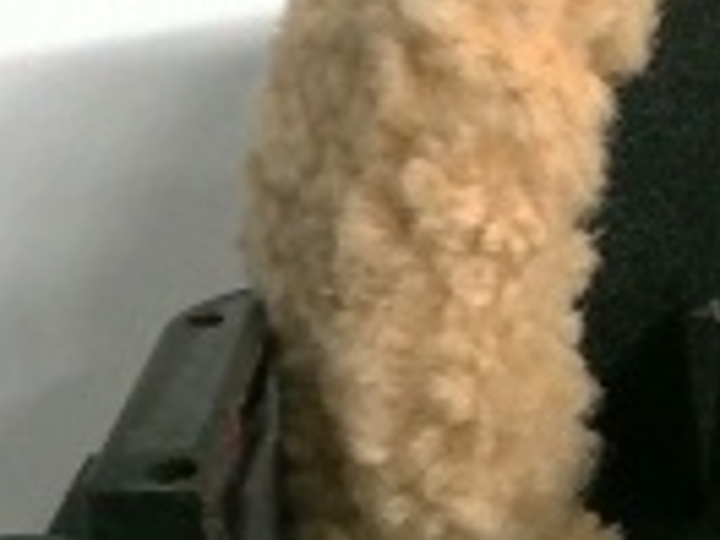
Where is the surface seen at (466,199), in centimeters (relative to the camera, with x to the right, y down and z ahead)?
(0.8, -0.5, 9.4)

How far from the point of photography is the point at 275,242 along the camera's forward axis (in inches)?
3.58

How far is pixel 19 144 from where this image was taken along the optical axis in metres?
0.159

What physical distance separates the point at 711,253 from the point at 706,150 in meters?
0.016

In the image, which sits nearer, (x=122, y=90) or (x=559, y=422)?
(x=559, y=422)

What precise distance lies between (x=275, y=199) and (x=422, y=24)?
18mm

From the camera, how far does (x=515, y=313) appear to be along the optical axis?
0.307ft

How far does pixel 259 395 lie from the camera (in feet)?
0.288

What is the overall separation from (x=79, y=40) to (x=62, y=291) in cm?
4.4

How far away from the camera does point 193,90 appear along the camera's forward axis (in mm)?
178

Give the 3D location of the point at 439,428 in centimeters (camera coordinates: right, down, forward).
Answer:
(0.6, 1.2, 8.9)

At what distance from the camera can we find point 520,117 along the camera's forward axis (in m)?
0.095

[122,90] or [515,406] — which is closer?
[515,406]

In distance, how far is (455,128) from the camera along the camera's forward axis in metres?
0.094

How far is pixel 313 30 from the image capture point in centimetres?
8.9

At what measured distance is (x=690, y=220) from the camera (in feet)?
0.343

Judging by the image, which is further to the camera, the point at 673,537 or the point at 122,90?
the point at 122,90

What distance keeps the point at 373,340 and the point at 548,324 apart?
17 millimetres

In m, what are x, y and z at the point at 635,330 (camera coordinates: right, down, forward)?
(0.023, 0.005, 0.097)

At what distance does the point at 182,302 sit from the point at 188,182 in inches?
0.80
